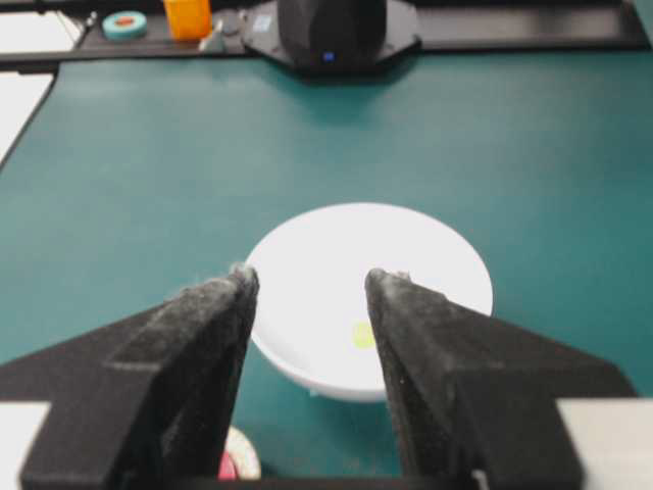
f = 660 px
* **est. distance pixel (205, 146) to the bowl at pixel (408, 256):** 26.5 centimeters
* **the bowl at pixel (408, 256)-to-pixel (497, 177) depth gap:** 12.7 centimeters
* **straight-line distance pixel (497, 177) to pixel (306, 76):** 25.8 centimeters
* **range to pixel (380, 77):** 72.7 centimeters
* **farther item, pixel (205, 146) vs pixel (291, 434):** pixel (205, 146)
